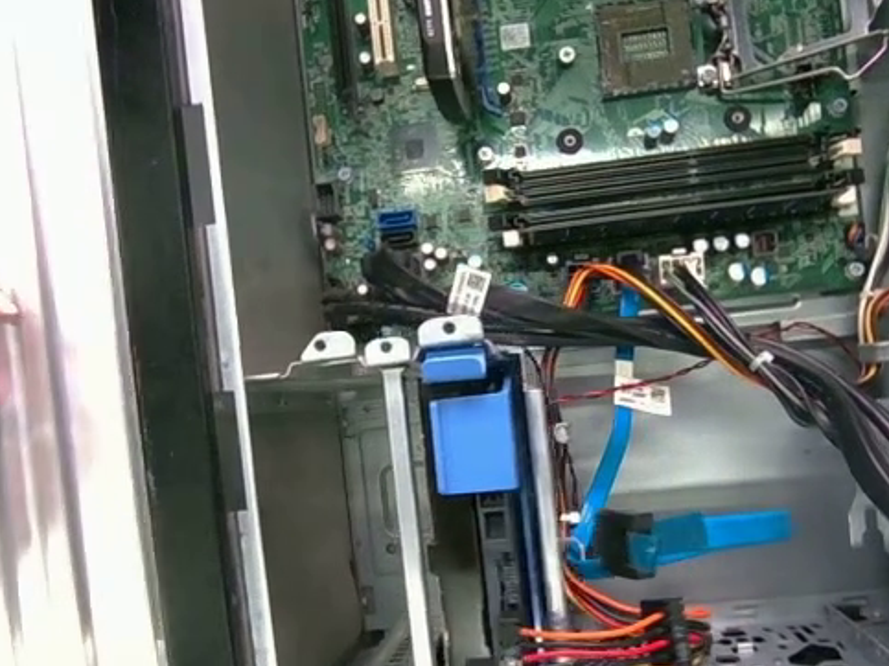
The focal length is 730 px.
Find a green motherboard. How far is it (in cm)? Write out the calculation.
Location: (584, 56)
Edge pixels: (311, 131), (854, 131)
Span in the image = 854 - 311 = 543 px
Real span ≈ 24.1 cm
Distance from the camera = focal length * real span / span in the image = 730 * 24.1 / 543 = 32.4 cm
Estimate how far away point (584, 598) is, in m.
0.257
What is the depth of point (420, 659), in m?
0.203
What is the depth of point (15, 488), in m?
0.383
